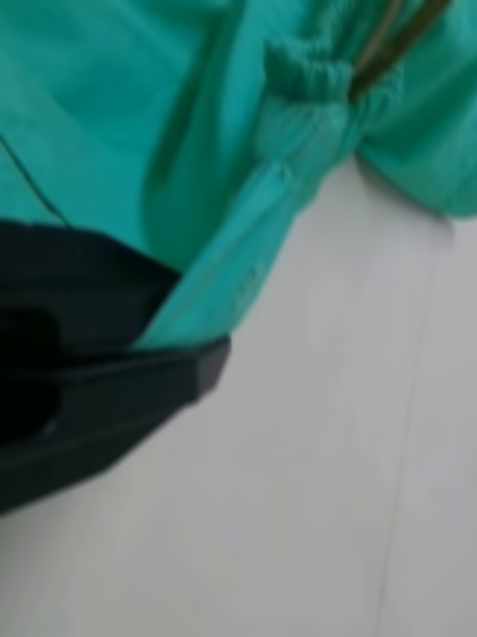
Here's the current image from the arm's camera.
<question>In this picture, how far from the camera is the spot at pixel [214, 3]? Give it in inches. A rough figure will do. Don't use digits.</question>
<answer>seven inches</answer>
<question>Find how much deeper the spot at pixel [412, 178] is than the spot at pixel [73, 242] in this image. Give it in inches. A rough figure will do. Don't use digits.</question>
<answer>nine inches</answer>
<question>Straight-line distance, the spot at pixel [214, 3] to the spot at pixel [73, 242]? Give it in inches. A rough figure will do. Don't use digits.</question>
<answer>six inches</answer>
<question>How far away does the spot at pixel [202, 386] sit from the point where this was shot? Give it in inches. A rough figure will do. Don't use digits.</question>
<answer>three inches</answer>
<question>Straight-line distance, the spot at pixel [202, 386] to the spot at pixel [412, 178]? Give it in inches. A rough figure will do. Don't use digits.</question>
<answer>ten inches</answer>
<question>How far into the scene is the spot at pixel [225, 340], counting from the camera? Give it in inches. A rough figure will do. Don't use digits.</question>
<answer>three inches</answer>
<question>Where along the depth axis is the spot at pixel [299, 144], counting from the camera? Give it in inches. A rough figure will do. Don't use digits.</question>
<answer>three inches</answer>
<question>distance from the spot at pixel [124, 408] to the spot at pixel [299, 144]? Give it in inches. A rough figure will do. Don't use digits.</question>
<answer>two inches</answer>
